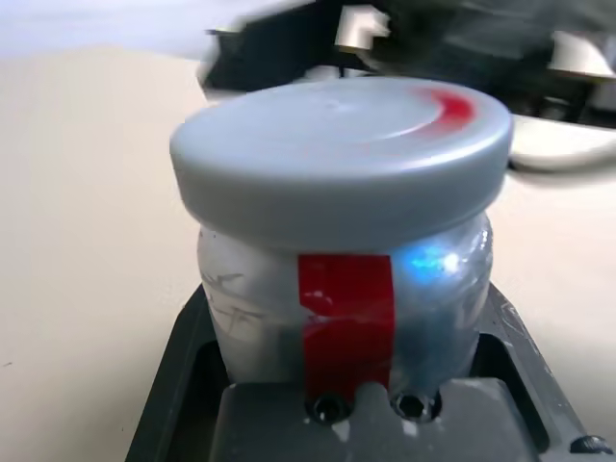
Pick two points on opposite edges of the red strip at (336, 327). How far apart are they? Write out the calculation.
Real span: about 1.5 cm
Endpoints: (304, 327), (394, 327)
Apparent span = 394 - 304 = 90 px
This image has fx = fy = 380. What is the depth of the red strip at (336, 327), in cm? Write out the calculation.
Depth = focal length * real span / apparent span = 380 * 1.5 / 90 = 6.3 cm
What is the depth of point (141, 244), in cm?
28.8
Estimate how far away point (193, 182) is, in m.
0.061
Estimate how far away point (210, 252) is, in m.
0.071
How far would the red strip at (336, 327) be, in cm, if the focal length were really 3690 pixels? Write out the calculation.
Depth = focal length * real span / apparent span = 3690 * 1.5 / 90 = 61.5 cm
